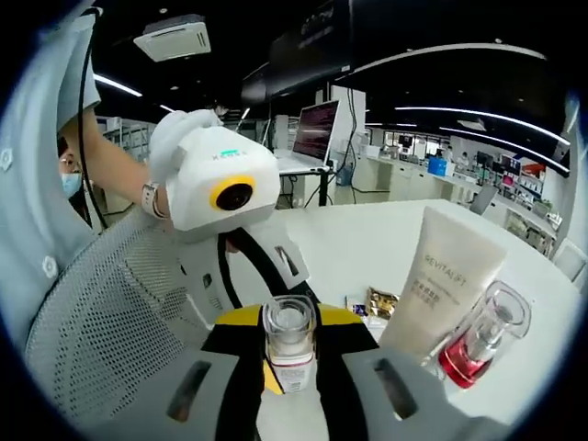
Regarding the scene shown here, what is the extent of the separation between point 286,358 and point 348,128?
4.529 m

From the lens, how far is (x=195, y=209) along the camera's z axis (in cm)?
9.9

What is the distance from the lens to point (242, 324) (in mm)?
82

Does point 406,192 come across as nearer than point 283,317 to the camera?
No

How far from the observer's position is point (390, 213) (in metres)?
0.614

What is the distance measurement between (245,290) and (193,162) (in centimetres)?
24.6

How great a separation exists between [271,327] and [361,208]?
0.635m

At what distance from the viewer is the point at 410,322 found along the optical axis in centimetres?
9.7

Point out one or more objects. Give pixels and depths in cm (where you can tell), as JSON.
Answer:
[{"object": "gold sachet", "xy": [381, 301], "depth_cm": 25.5}, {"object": "white mesh basket", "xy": [101, 322]}, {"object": "white tube", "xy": [446, 276], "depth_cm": 7.9}, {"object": "jar", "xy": [290, 354], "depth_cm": 8.3}]

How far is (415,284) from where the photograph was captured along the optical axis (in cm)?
9.9

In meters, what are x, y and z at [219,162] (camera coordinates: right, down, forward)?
(-0.036, -0.029, 0.090)

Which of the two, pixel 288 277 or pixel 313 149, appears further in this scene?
pixel 313 149

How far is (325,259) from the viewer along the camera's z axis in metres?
0.373

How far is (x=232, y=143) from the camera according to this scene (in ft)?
0.328

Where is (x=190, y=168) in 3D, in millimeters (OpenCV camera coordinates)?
(-50, -26, 85)

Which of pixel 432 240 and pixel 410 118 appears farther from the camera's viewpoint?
pixel 410 118

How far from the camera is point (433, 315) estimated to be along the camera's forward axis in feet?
0.269

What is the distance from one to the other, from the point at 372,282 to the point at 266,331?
0.896 feet
